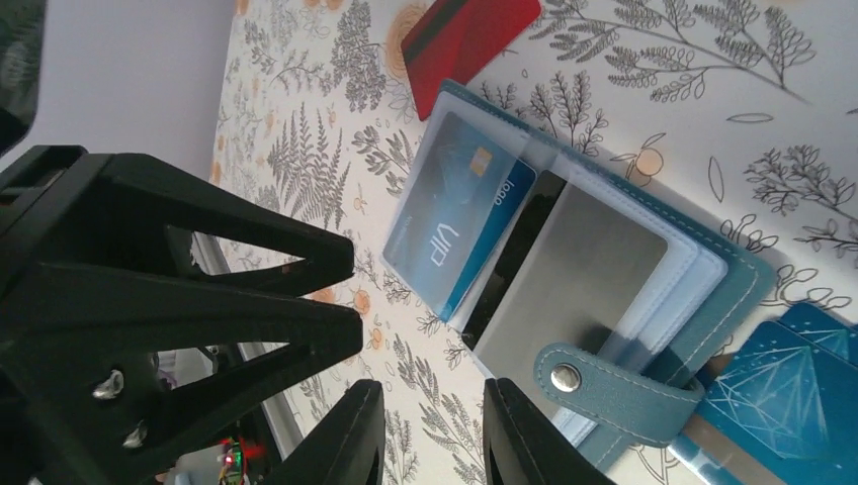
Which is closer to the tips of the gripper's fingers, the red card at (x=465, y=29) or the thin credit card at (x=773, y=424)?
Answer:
the thin credit card
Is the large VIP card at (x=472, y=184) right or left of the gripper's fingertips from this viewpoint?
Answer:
right
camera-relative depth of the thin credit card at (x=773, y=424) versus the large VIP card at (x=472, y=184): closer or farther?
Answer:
closer
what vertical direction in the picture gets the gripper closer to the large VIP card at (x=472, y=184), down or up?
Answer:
up
